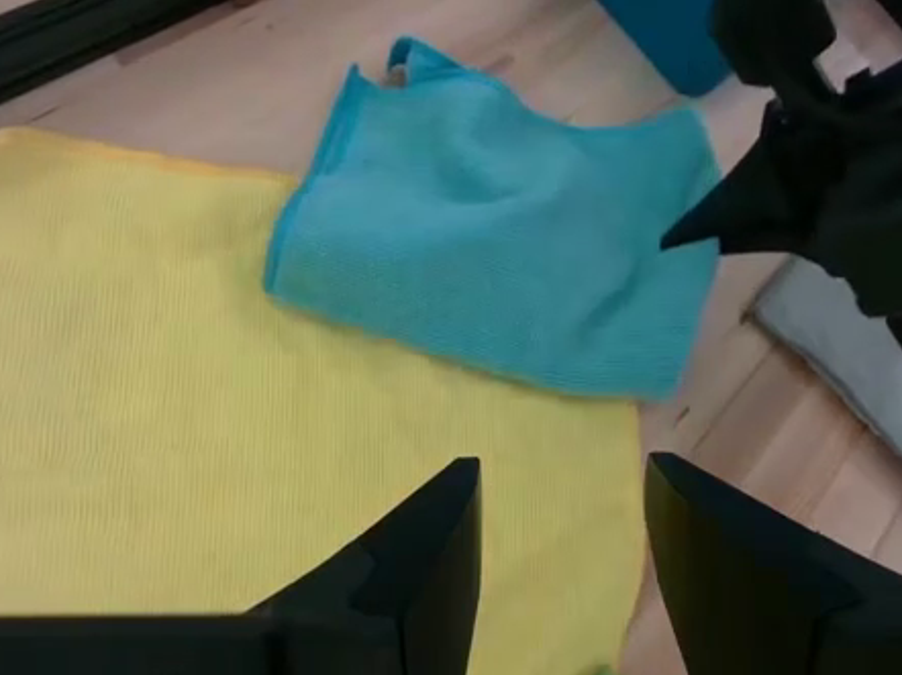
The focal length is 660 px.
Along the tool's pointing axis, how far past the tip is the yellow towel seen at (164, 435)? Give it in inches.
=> Along the tool axis, the yellow towel seen at (164, 435) sits beyond the tool tip by 5.5 in.
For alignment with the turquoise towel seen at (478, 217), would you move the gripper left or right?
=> To bring the tool in line with the turquoise towel seen at (478, 217), nudge it left.
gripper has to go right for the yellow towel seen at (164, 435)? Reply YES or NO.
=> NO.
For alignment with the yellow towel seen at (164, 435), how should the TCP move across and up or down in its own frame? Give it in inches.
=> The alignment correction needed for the yellow towel seen at (164, 435) in the tool frame is 5.7 in left and 2.3 in down.
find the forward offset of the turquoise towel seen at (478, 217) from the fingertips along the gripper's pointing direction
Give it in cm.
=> For the fingertips to be even with the turquoise towel seen at (478, 217), the arm must advance 20.5 cm.
